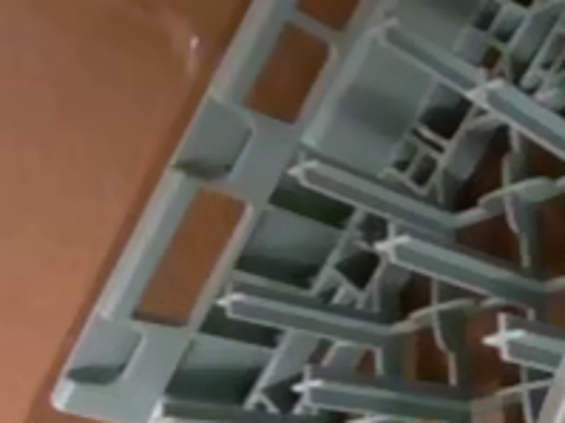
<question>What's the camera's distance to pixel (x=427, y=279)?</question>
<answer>37.0cm.</answer>
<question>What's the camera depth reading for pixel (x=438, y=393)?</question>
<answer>33.7cm.</answer>
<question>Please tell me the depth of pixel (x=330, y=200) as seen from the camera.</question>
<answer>39.2cm.</answer>
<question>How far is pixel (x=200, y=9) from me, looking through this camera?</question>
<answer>52.6cm.</answer>
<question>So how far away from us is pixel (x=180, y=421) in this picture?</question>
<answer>39.2cm.</answer>
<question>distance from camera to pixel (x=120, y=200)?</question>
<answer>56.8cm.</answer>
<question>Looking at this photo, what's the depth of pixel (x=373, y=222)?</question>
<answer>39.6cm.</answer>
